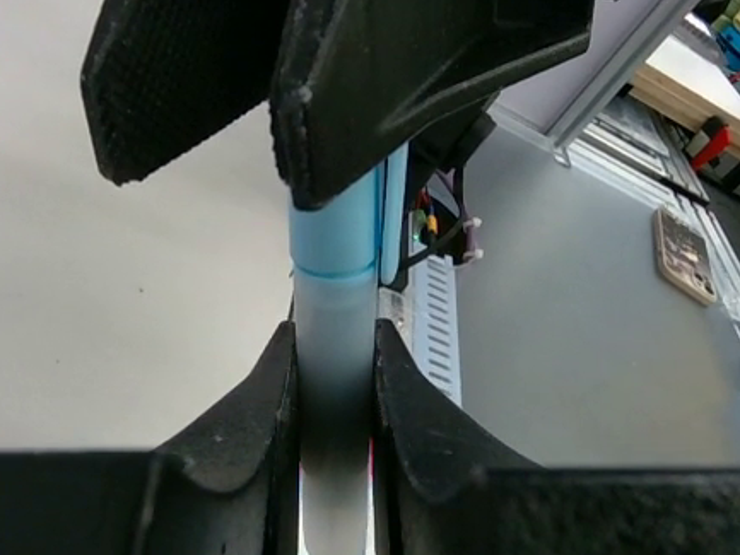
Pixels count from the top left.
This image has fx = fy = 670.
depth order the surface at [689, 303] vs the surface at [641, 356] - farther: surface at [689, 303]
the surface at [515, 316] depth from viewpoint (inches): 22.2
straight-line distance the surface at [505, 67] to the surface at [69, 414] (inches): 11.5
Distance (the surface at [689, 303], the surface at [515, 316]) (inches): 11.6
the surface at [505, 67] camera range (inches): 4.2
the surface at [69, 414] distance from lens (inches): 12.7
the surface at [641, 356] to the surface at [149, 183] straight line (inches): 18.0
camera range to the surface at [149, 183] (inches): 17.7
